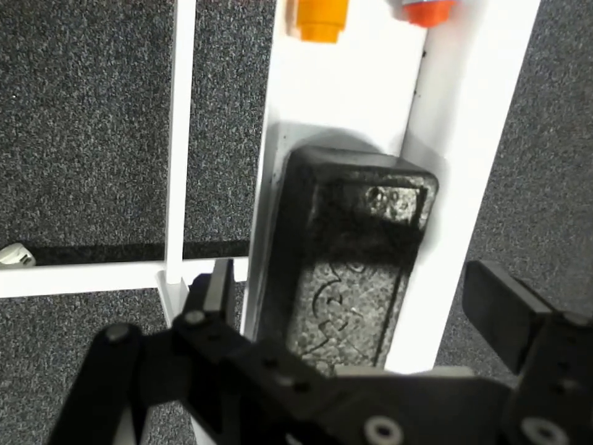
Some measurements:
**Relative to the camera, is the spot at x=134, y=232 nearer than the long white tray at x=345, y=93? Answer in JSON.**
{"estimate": false}

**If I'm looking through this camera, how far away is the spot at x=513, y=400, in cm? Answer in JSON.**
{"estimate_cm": 8.8}

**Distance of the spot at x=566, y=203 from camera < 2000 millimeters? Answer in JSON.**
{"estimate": true}

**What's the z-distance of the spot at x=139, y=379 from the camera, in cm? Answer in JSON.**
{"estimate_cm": 9.8}

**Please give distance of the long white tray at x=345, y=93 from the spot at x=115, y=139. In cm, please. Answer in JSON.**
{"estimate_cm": 72.4}

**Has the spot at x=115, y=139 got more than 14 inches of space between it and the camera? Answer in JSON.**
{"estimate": true}

